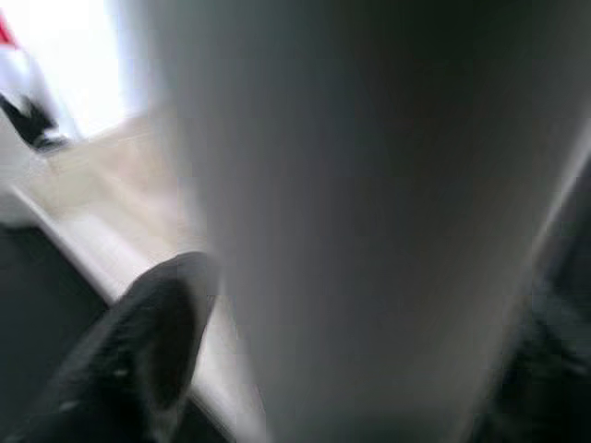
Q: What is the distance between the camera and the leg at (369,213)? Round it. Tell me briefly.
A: Somewhere near 6 cm.
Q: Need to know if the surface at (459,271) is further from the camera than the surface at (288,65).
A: Yes
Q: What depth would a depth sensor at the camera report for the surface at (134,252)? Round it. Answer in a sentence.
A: That's 25 cm.
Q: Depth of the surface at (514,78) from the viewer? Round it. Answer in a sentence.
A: That's 7 cm.
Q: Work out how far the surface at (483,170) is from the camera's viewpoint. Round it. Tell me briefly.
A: 6 cm from the camera.
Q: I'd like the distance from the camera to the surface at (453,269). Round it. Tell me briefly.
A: 7 cm.
